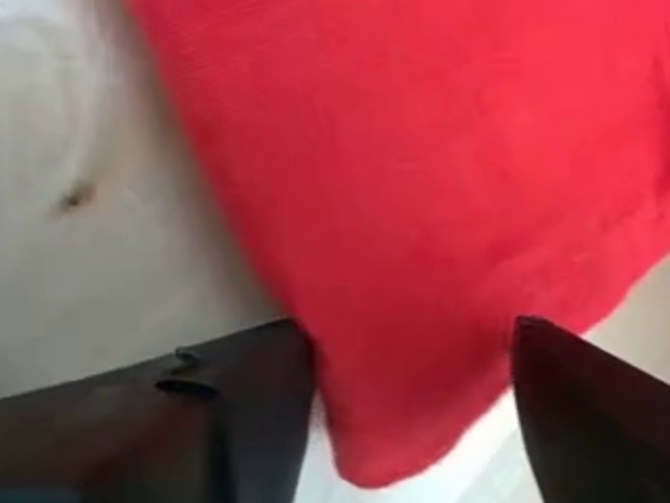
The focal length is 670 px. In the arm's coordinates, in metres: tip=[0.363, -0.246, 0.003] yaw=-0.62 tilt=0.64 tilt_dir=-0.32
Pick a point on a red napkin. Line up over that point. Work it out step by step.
Red napkin: at (458, 71)
Spot straight below the gripper: (390, 347)
Error right in the picture ≈ 0.006 m
Error up in the picture ≈ 0.043 m
Picture right, in the arm's axes = (cos(yaw), sin(yaw)) = (cos(-0.62), sin(-0.62)) = (0.814, -0.581)
Picture up, in the arm's axes = (-sin(yaw), cos(yaw)) = (0.581, 0.814)
Move = error right * picture right + error up * picture up = 0.006 * (0.814, -0.581) + 0.043 * (0.581, 0.814) = (0.030, 0.032) m
New position = tip + move = (0.363, -0.246) + (0.030, 0.032) = (0.393, -0.214) m
Distance to move = sqrt(0.030^2 + 0.032^2) = 0.044 m
Already lined up (within 0.02 m)? 0.044 >= 0.02, so no
